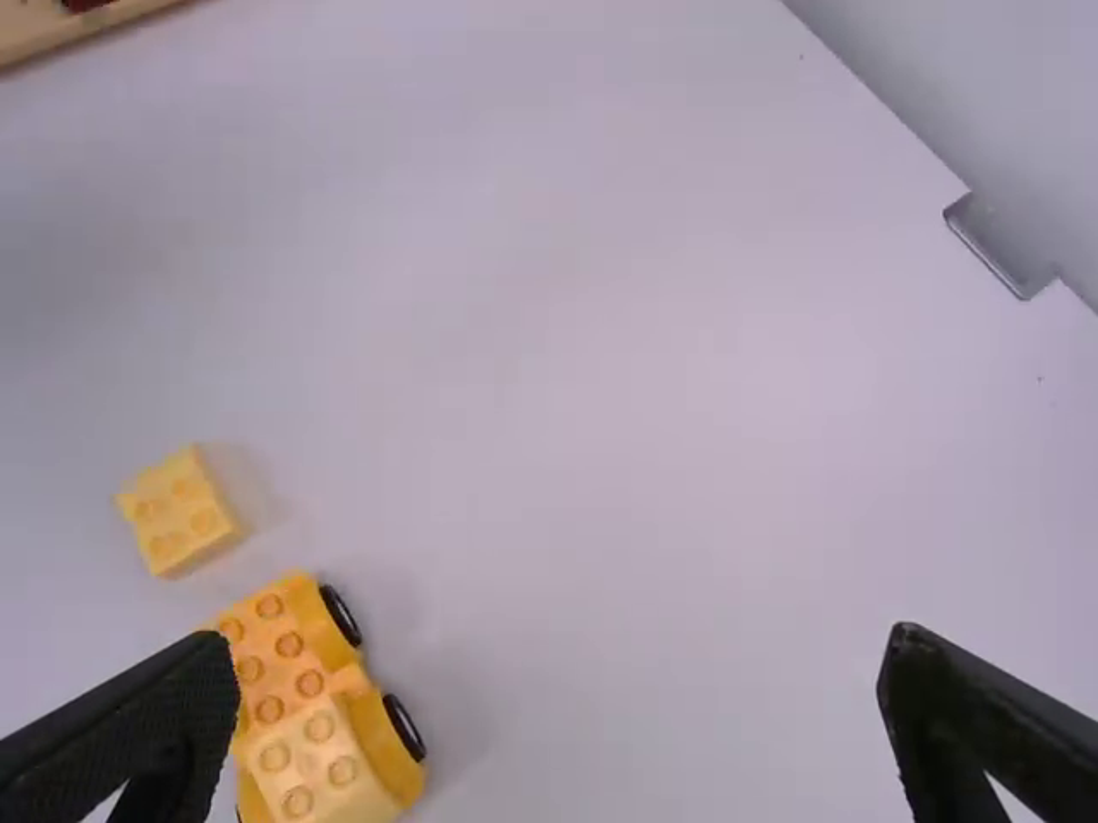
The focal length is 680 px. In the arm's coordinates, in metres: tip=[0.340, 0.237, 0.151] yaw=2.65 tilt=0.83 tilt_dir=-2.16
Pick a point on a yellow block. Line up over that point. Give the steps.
Yellow block: at (180, 511)
Going straight down, the gripper lands at: (509, 675)
Offset right in the image ~ -0.129 m
Offset up in the image ~ 0.060 m
Image right, in the arm's axes = (cos(yaw), sin(yaw)) = (cos(2.65), sin(2.65)) = (-0.882, 0.472)
Image up, in the arm's axes = (-sin(yaw), cos(yaw)) = (-0.472, -0.882)
Move = offset right * image right + offset up * image up = -0.129 * (-0.882, 0.472) + 0.060 * (-0.472, -0.882) = (0.085, -0.114) m
Target = tip + move = (0.340, 0.237) + (0.085, -0.114) = (0.425, 0.123) m
Length of the move = sqrt(0.085**2 + (-0.114)**2) = 0.142 m
Lined up before moving (within 0.02 m)? 0.142 >= 0.02, so no
